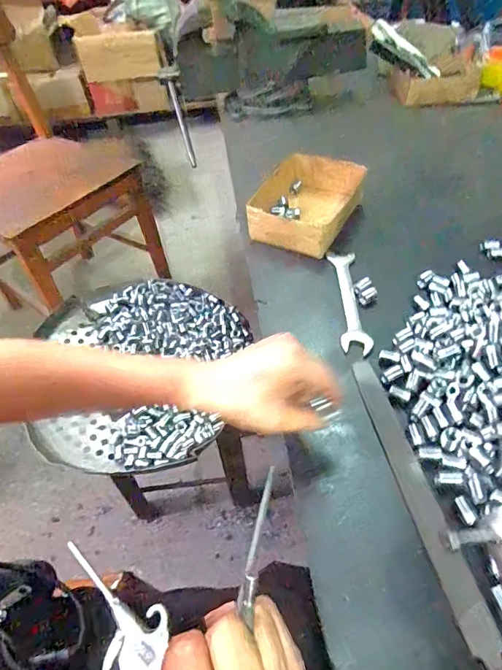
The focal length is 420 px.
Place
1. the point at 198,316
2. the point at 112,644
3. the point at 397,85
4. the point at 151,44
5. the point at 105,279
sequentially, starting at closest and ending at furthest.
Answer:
1. the point at 112,644
2. the point at 198,316
3. the point at 397,85
4. the point at 105,279
5. the point at 151,44

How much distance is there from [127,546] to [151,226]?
1178 millimetres

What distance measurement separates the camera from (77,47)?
6.753ft

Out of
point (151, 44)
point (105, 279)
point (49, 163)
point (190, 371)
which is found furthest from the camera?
point (151, 44)

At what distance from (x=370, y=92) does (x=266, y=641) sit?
3.337ft

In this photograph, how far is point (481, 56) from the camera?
859 millimetres

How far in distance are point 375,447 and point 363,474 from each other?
28 mm

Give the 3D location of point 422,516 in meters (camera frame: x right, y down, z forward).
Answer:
(0.140, 0.147, 0.338)

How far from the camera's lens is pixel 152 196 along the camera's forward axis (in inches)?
68.09

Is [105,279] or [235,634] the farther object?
[105,279]

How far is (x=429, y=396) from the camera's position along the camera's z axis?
1.310 feet

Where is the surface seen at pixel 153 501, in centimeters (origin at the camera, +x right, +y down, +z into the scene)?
(-21.8, 37.3, 93.1)

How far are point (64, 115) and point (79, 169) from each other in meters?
1.26

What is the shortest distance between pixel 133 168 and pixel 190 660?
104.1cm

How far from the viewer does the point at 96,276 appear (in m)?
1.57

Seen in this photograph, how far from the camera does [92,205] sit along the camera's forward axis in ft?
3.37

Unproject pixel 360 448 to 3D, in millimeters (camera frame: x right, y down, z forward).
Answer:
(101, 105, 383)

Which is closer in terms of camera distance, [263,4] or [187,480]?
[187,480]

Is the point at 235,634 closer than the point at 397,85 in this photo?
Yes

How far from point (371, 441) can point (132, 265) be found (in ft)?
4.45

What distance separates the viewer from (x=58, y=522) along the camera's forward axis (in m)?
0.91

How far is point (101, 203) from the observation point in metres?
1.05

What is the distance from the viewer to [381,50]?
0.86m
